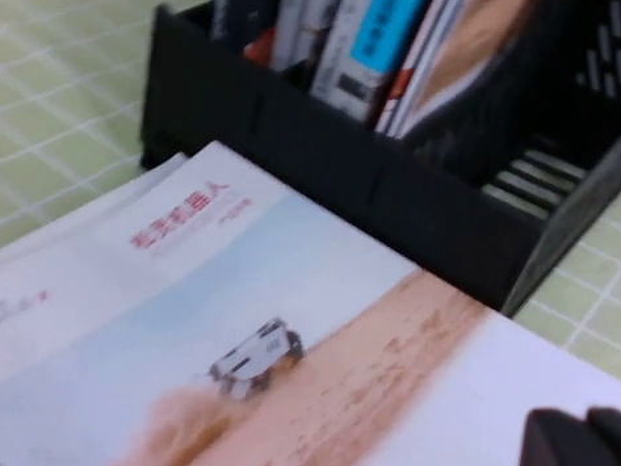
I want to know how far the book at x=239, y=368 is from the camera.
0.335 m
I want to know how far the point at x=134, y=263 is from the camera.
0.375 m
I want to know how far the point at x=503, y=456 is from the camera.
0.327 m
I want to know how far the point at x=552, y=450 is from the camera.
0.102 m
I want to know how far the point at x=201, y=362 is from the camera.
0.334 m
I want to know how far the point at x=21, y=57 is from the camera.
0.562 m
